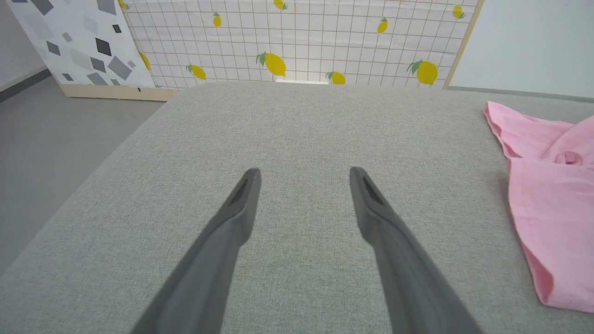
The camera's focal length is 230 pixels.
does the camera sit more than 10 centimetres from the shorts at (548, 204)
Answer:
yes
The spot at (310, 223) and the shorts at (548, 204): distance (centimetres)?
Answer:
Around 23 centimetres, point to point.
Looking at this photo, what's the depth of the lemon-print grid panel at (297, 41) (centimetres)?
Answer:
It's roughly 81 centimetres from the lens.
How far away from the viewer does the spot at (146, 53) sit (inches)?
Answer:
The depth is 35 inches.
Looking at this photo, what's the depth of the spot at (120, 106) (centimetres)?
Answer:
Estimated at 108 centimetres.
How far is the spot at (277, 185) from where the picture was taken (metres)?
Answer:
Its depth is about 0.24 metres.
